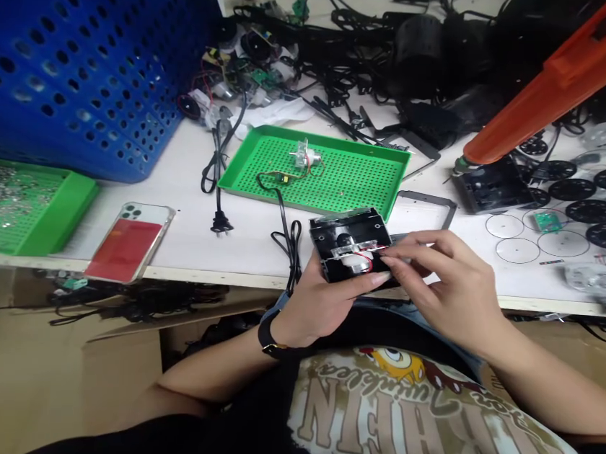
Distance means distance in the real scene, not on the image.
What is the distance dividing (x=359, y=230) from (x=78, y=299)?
2.668 feet

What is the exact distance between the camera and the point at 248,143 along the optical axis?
377 mm

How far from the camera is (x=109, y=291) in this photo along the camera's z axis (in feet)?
2.185

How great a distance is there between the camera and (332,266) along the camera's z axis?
8.57 inches

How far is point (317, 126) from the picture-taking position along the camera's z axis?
40.2 centimetres

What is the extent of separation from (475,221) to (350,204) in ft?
0.618

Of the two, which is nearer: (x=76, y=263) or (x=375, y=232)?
(x=375, y=232)

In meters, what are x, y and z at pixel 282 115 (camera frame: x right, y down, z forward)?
(-0.030, -0.237, 0.390)

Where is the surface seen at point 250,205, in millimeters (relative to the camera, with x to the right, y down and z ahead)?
(-76, -43, 366)

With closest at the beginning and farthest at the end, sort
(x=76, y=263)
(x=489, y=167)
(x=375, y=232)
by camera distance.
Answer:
1. (x=375, y=232)
2. (x=489, y=167)
3. (x=76, y=263)

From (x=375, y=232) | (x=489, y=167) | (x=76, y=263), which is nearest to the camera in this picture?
(x=375, y=232)

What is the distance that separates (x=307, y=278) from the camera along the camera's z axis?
225mm

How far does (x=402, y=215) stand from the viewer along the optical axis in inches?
13.04

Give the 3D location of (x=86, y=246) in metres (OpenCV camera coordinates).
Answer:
(-0.308, 0.037, 0.380)

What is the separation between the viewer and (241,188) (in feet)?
1.219

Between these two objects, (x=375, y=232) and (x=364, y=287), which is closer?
(x=364, y=287)

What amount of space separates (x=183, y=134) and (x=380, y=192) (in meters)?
0.351

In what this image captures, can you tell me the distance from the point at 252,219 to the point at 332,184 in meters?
0.136

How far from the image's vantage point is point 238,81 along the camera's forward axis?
0.409 m

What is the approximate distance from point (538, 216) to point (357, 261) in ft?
0.977

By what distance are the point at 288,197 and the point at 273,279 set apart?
6.15 inches

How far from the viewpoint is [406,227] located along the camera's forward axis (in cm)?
32.7

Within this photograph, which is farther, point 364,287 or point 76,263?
point 76,263
